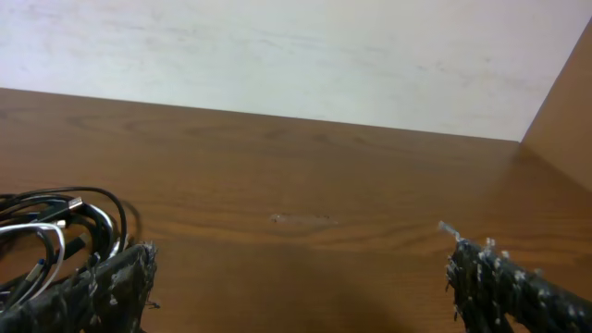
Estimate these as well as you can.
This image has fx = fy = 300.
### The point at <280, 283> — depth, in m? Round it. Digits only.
0.28

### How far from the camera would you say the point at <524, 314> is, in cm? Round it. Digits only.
6

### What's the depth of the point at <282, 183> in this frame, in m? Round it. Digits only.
0.42

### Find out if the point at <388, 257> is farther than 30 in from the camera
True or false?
false

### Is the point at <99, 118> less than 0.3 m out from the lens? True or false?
false

